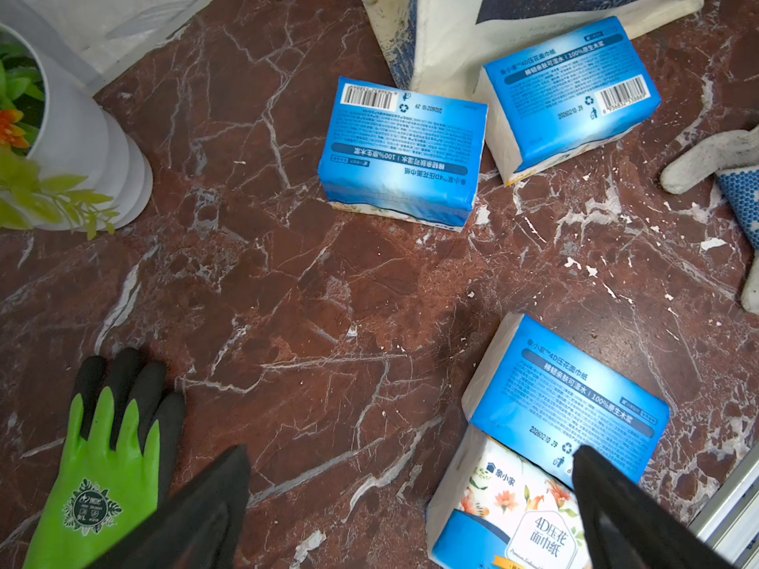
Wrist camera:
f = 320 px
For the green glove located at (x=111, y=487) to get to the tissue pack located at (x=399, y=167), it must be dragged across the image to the right.
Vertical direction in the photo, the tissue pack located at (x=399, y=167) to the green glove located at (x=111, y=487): down.
